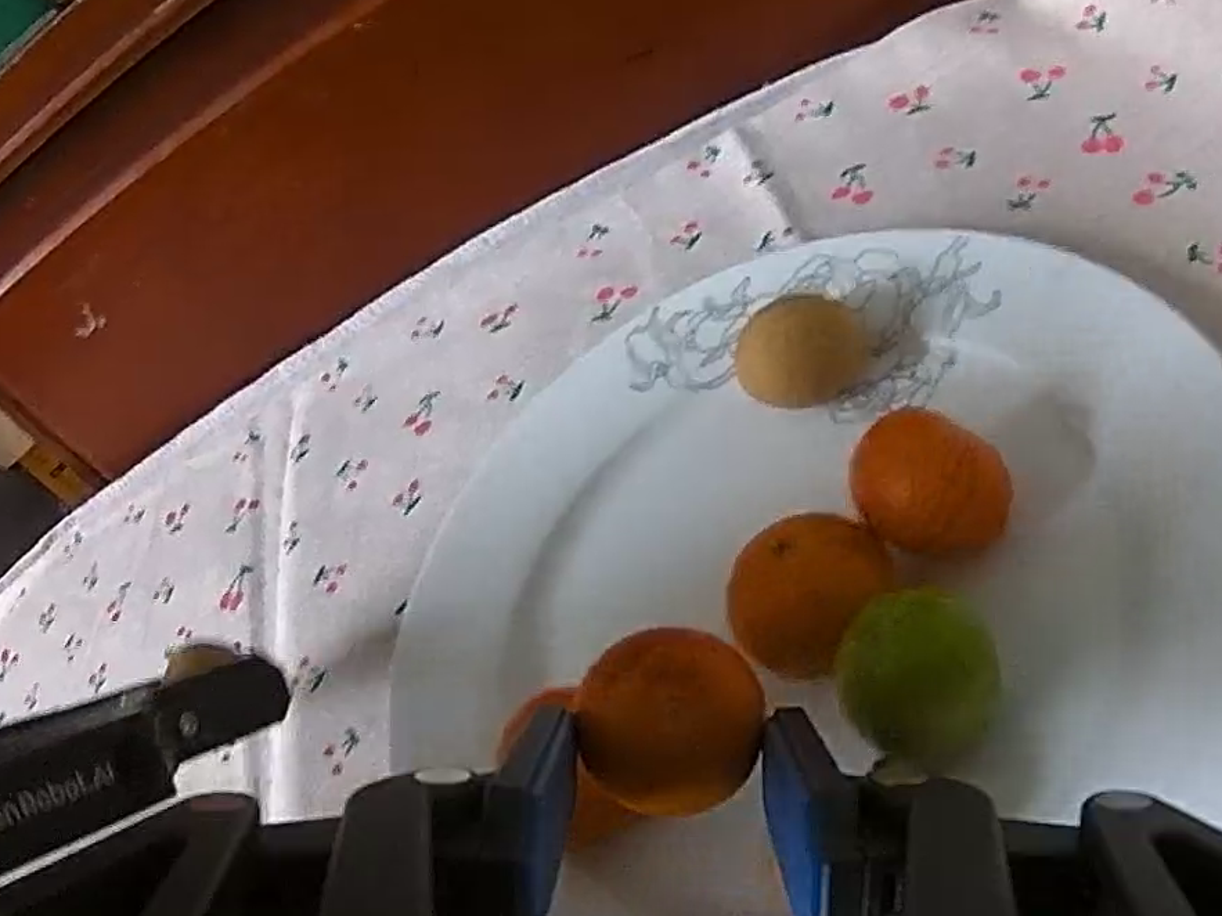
I want to know how far the green fruit seen at (919,667) is from the orange seen at (673,710). Tell me briefly.
About 5.1 cm, straight-line.

How wide does the green fruit seen at (919,667) measure? Tell me briefly.
I'd estimate 2.8 cm.

Between the white plate and the orange seen at (673,710), which is nearer the lens? Tell me briefly.
Should be the orange.

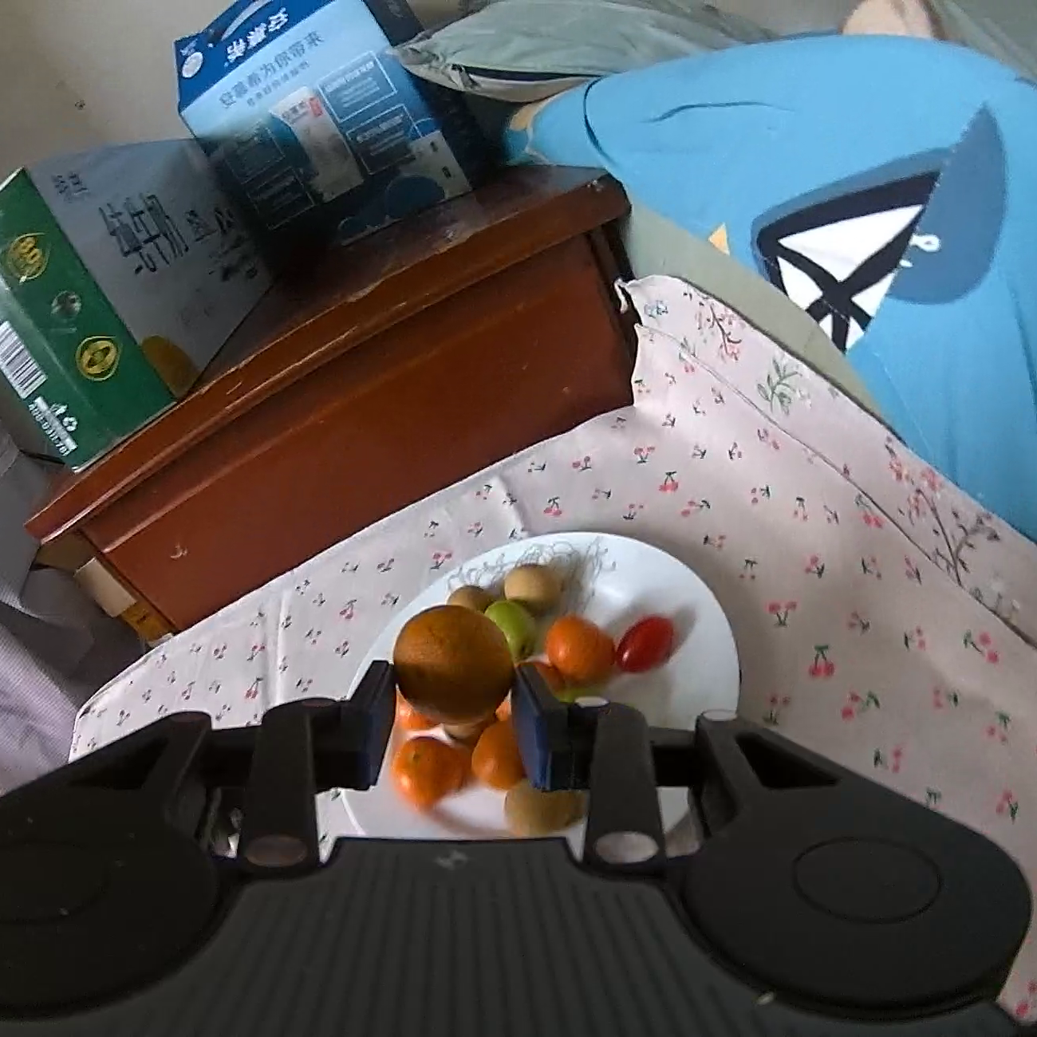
I want to know how far the small orange seen at (579,649) is from the white plate seen at (619,581). Tell me briefly.
About 6.1 cm, straight-line.

Between the green carton and the small orange seen at (579,649), which is nearer the lens? Tell me briefly.
Should be the small orange.

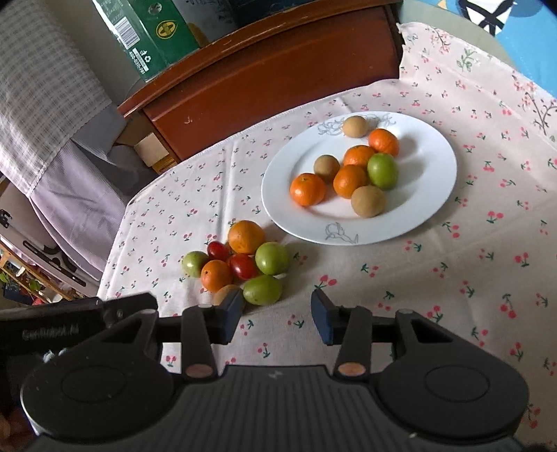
I want to know how far the white plate seen at (426,160) is from the orange seen at (308,188). Tell me briefly.
About 12.3 cm, straight-line.

Between the white plate and the green carton, which is nearer the lens? Tell me briefly.
Should be the white plate.

